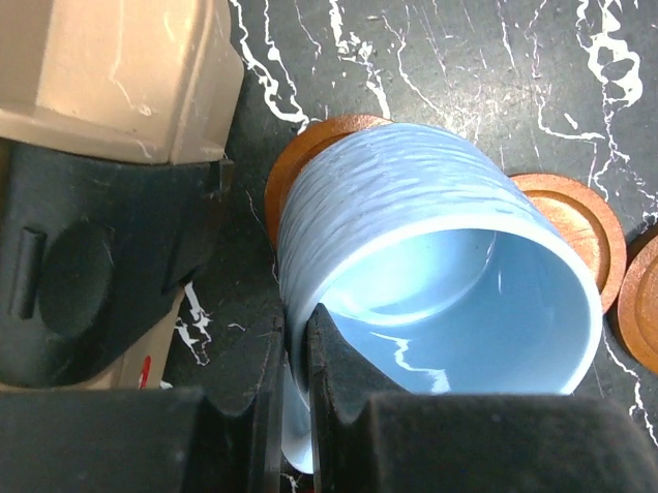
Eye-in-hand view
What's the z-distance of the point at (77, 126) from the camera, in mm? 82 mm
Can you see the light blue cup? Yes
